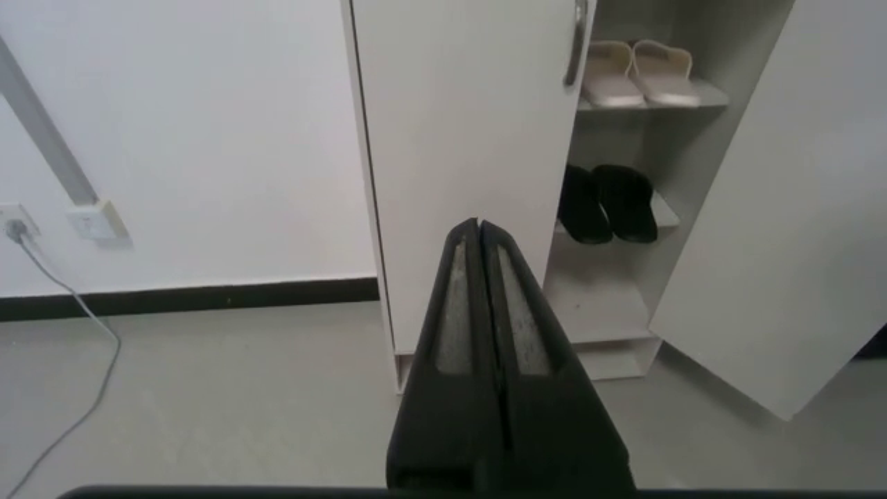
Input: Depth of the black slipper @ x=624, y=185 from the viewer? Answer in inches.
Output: 35.1 in
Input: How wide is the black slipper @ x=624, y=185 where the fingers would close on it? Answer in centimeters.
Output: 8.9 cm
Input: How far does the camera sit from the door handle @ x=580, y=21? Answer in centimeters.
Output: 52.4 cm
